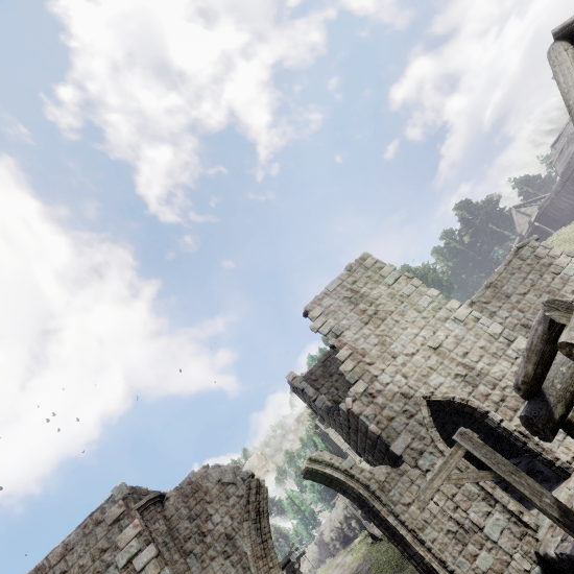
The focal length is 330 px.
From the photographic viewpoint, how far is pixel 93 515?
10234mm

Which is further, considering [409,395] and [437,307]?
[437,307]

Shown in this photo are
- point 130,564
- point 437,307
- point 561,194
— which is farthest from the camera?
point 561,194

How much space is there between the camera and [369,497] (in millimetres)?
9665

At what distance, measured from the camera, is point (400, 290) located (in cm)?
1391

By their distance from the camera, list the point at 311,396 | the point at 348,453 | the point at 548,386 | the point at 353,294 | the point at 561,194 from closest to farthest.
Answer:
the point at 548,386
the point at 353,294
the point at 311,396
the point at 561,194
the point at 348,453

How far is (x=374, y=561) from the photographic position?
23055mm

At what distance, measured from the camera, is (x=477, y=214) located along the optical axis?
62.6 metres

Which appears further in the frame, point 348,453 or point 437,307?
point 348,453

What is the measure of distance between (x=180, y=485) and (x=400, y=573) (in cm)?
1612

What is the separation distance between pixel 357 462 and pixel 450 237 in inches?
1813

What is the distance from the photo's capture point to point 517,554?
850cm

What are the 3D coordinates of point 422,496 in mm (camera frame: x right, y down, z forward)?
(2365, 3683, 5783)

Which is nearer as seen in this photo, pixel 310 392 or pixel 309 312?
pixel 309 312

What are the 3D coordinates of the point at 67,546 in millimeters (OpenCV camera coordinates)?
(-6847, 8107, 9836)

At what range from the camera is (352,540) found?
143 feet

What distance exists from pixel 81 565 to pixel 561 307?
44.9 ft

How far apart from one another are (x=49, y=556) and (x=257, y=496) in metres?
6.68

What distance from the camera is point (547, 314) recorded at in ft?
15.7

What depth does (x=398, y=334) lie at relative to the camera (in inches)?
502

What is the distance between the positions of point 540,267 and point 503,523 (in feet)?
34.6

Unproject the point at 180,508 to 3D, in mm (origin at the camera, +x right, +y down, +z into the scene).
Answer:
(-3441, 7158, 10325)

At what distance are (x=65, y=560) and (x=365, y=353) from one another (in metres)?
11.7
